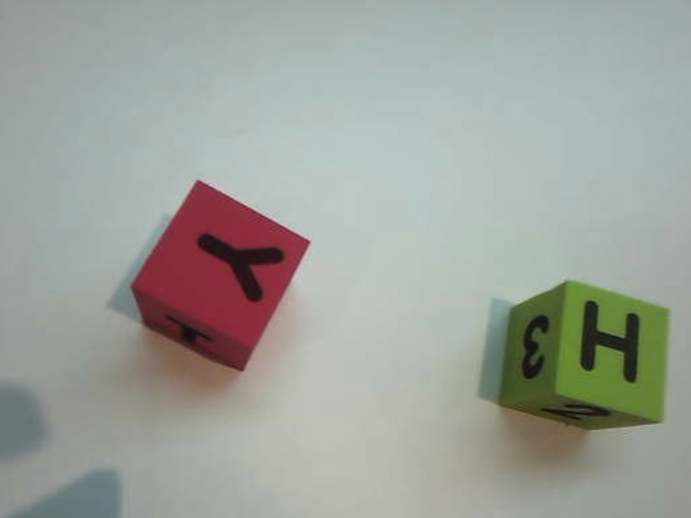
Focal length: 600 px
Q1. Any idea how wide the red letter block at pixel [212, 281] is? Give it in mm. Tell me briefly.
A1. For the red letter block at pixel [212, 281], the width is 49 mm.

